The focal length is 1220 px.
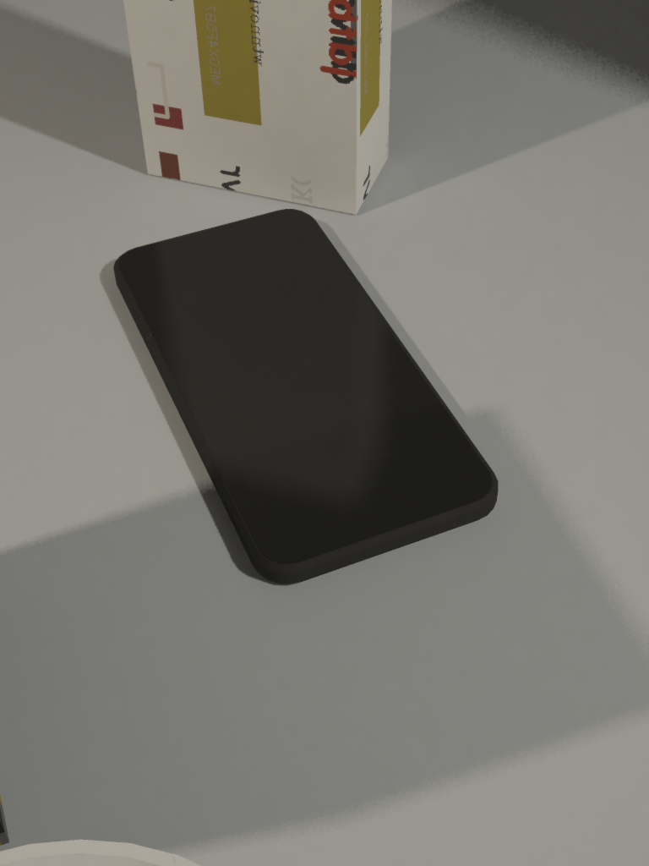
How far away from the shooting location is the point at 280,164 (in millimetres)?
449

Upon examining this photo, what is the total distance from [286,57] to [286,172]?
47 mm

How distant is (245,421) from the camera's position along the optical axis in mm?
369

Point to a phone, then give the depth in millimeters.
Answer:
(300, 397), 376 millimeters

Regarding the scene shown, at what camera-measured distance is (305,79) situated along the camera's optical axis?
0.421m

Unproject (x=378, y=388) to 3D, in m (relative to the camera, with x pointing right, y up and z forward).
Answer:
(0.017, 0.014, 0.378)

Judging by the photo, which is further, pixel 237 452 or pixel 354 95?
pixel 354 95

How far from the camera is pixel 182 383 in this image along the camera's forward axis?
381 mm

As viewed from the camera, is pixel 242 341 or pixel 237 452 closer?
pixel 237 452

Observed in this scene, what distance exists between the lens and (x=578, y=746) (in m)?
0.301

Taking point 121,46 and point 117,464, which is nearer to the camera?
point 117,464

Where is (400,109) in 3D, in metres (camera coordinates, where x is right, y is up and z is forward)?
(0.031, 0.133, 0.505)

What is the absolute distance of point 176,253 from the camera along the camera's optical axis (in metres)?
0.427

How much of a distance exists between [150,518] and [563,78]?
286mm

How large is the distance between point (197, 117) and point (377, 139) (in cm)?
6.7

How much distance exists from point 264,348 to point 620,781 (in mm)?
173

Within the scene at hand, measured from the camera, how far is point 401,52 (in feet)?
1.762

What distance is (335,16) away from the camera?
0.400 m
